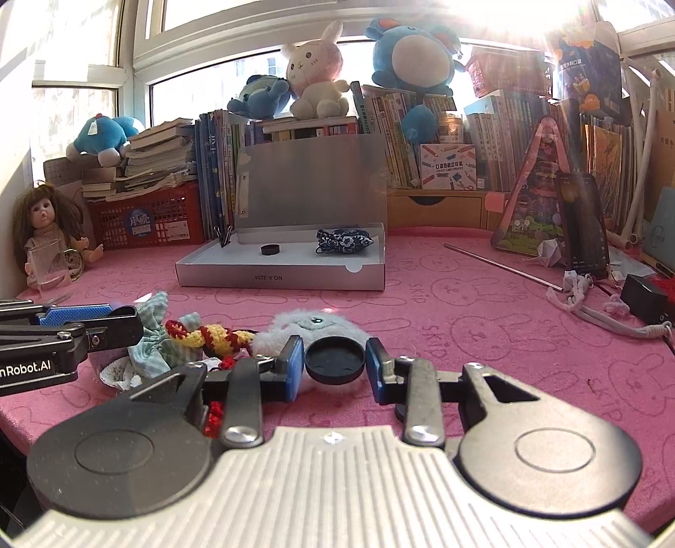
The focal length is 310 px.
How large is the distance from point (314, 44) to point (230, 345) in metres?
0.720

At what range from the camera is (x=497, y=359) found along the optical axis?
24.1cm

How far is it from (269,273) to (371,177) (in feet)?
1.029

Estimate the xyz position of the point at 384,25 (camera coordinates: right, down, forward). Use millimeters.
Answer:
(123, -590, 589)

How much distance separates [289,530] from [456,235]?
62.9cm

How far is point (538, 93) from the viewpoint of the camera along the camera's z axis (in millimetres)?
532

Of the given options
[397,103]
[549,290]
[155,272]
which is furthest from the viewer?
[397,103]

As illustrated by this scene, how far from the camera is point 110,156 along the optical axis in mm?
605

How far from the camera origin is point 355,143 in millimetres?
602

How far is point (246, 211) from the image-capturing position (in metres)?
0.642

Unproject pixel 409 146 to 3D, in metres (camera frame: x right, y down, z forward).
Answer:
(0.168, -0.268, 0.646)

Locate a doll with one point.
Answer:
[40, 232]

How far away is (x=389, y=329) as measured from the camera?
30.7 centimetres

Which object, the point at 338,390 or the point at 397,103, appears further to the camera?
the point at 397,103

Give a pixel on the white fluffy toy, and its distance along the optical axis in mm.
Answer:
(314, 326), 239 mm

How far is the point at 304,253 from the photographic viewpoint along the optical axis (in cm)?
54.1

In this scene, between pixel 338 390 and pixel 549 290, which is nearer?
pixel 338 390

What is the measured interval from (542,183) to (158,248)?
32.21 inches

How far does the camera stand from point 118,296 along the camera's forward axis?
1.339ft
